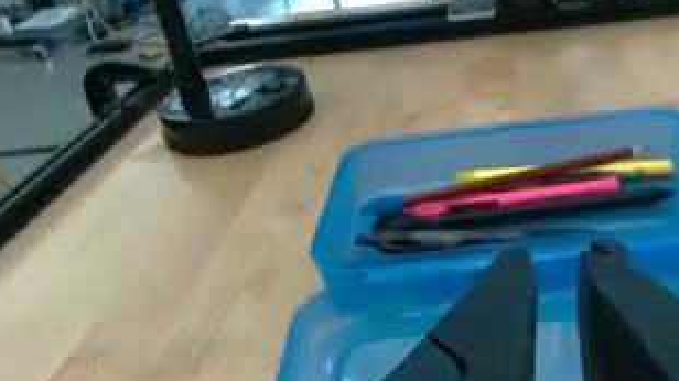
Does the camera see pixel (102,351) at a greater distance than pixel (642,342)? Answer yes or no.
yes
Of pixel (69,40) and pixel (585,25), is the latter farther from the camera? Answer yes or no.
no
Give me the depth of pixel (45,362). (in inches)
16.1
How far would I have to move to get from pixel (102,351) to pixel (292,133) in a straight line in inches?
9.9
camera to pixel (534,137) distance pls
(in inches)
17.2
